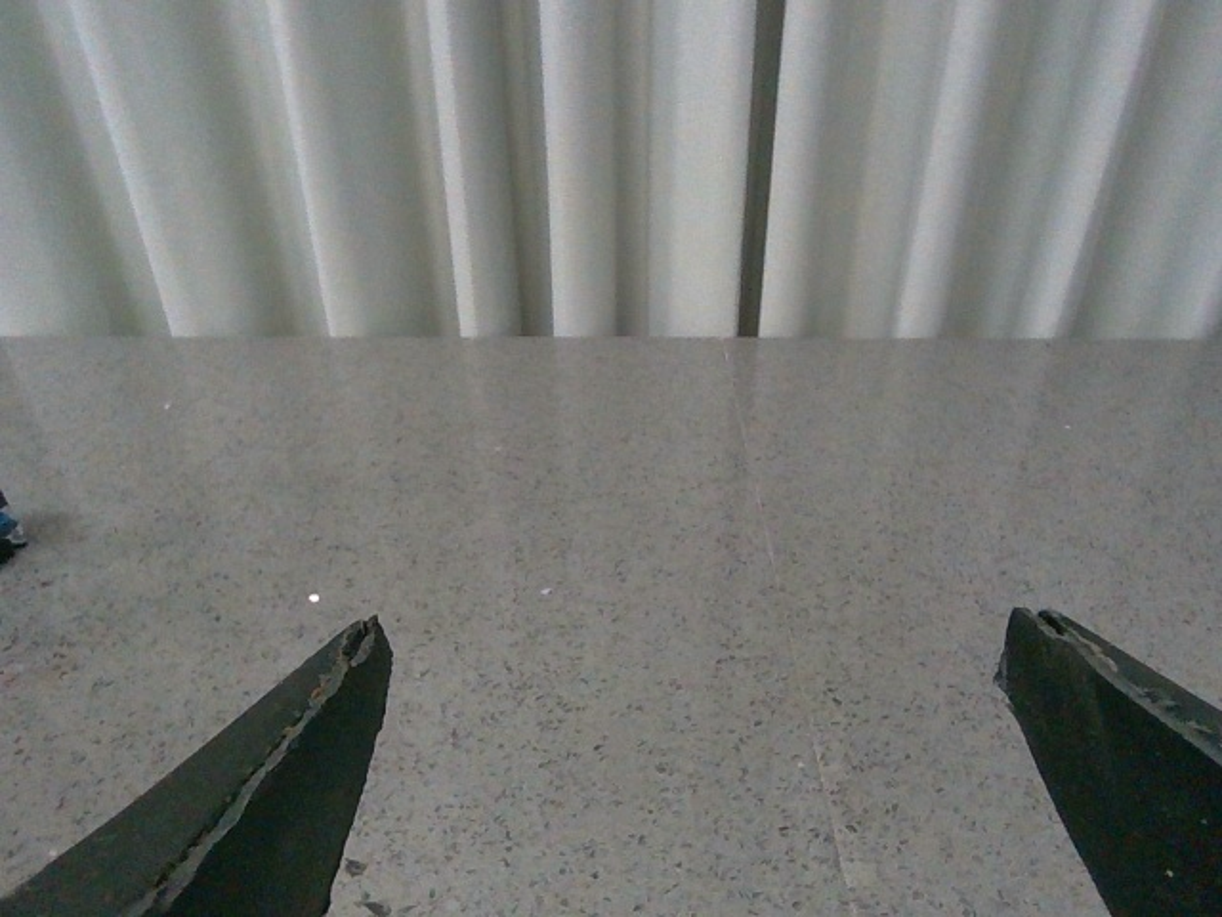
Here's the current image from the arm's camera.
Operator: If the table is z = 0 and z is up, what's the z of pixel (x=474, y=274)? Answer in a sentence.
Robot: Measured up from the table, pixel (x=474, y=274) is at 5.0 cm.
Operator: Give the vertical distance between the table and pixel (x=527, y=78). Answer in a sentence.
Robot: Measured up from the table, pixel (x=527, y=78) is at 19.9 cm.
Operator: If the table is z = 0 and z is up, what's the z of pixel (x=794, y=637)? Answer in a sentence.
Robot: Measured up from the table, pixel (x=794, y=637) is at 0.0 cm.
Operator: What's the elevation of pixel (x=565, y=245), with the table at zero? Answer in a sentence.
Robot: Relative to the table, the height of pixel (x=565, y=245) is 7.3 cm.
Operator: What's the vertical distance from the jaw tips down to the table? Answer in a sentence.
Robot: The tool tip's height over the table is 16.3 cm.
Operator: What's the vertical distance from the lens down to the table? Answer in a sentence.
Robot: The camera is 23.3 cm above the table.
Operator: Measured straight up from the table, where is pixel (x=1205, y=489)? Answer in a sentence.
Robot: Pixel (x=1205, y=489) is 0.0 cm above the table.
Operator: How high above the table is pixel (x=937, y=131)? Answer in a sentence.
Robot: Measured up from the table, pixel (x=937, y=131) is at 16.3 cm.
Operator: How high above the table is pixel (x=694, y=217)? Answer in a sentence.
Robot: Pixel (x=694, y=217) is 9.5 cm above the table.
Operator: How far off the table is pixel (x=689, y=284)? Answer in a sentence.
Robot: Measured up from the table, pixel (x=689, y=284) is at 3.8 cm.
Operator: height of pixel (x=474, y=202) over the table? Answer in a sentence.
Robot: Measured up from the table, pixel (x=474, y=202) is at 10.9 cm.
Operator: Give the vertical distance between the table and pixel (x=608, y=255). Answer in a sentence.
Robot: Pixel (x=608, y=255) is 6.1 cm above the table.
